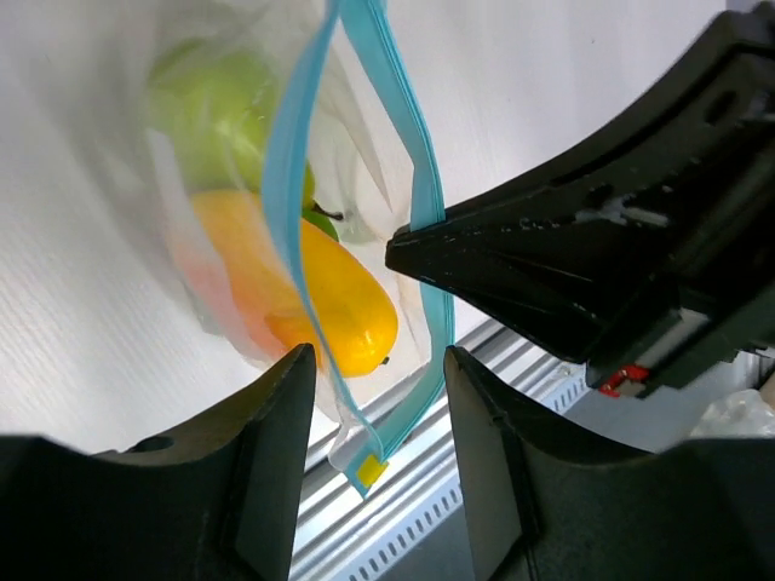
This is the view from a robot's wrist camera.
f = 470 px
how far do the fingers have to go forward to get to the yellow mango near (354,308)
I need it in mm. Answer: 36 mm
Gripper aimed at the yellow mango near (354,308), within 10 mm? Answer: No
